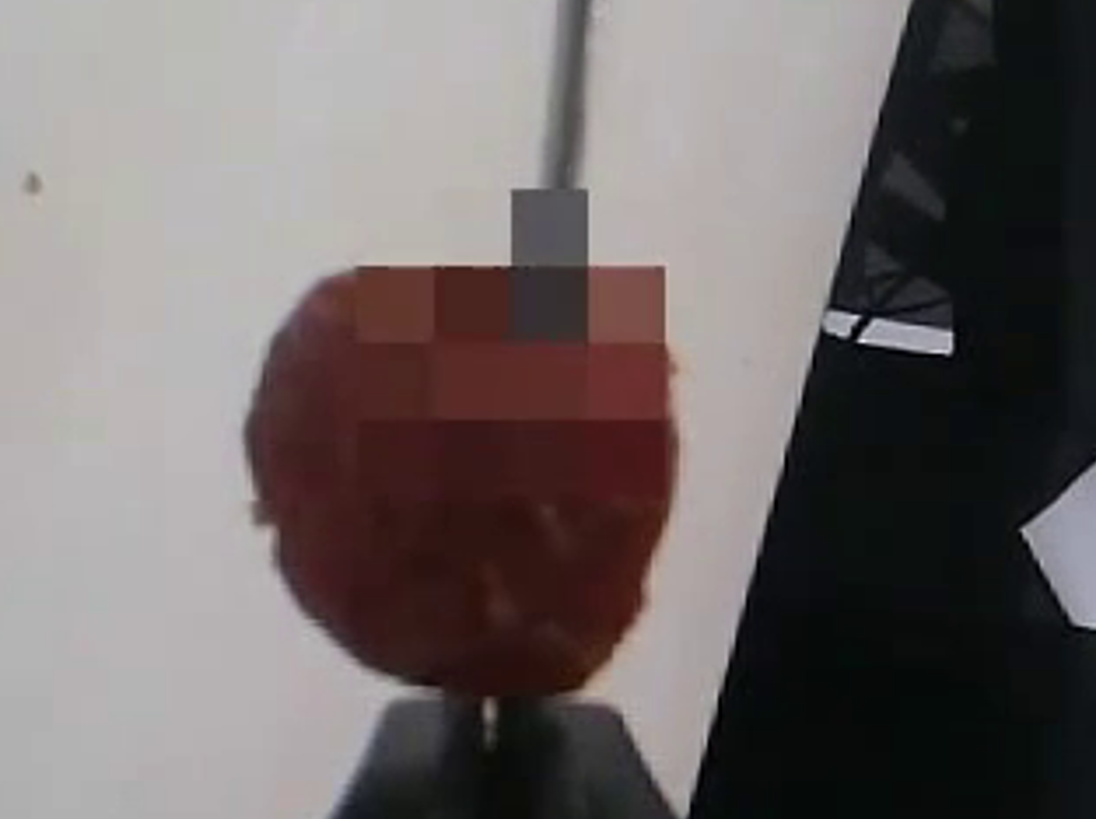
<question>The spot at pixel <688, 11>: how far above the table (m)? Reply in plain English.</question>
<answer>Measured up from the table, the spot at pixel <688, 11> is at 0.000 metres.</answer>
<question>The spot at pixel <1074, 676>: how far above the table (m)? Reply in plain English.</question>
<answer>Measured up from the table, the spot at pixel <1074, 676> is at 0.024 metres.</answer>
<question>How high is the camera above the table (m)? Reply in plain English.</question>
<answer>The camera is 0.265 metres above the table.</answer>
